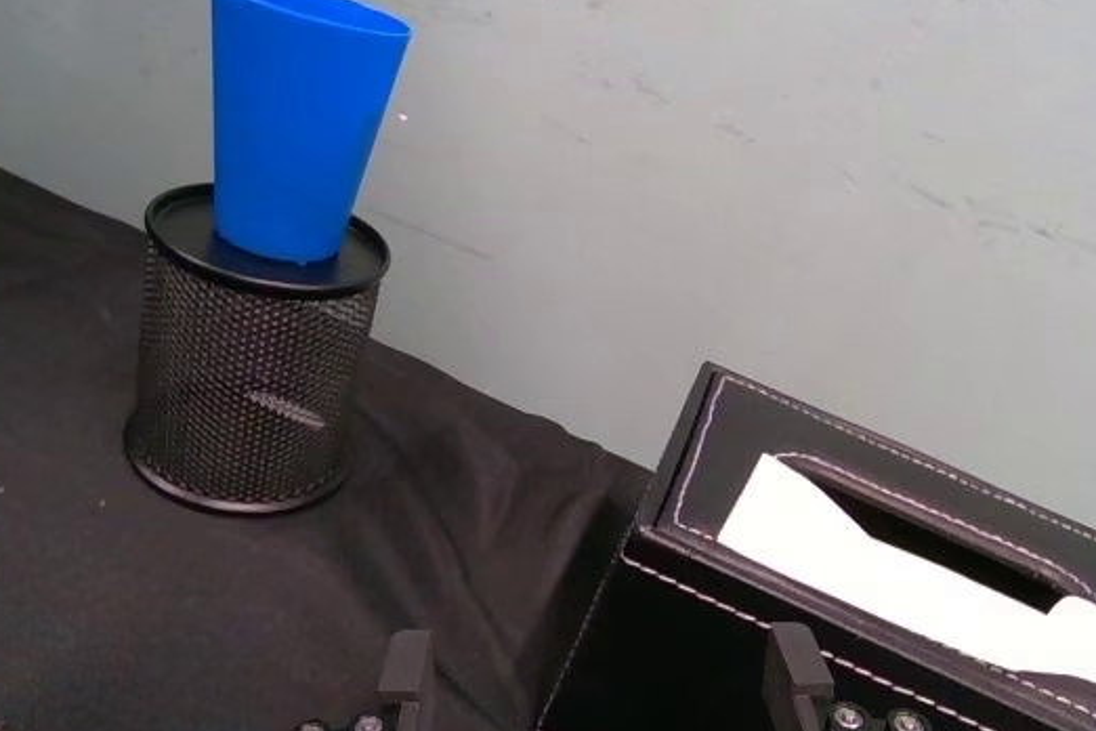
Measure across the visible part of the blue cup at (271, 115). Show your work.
Actual span ~ 5.0 cm
Edges: (215, 97), (370, 149)
Span in the image = sqrt((370 - 215)**2 + (149 - 97)**2) = 163 px
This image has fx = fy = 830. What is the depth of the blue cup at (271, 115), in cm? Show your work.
Depth = focal length * actual span / span in the image = 830 * 5.0 / 163 = 25.5 cm
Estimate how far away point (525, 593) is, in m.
0.32
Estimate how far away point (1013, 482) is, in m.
0.67
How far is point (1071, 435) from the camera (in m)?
0.64
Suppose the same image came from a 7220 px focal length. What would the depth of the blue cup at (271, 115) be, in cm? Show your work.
Depth = focal length * actual span / span in the image = 7220 * 5.0 / 163 = 221.5 cm
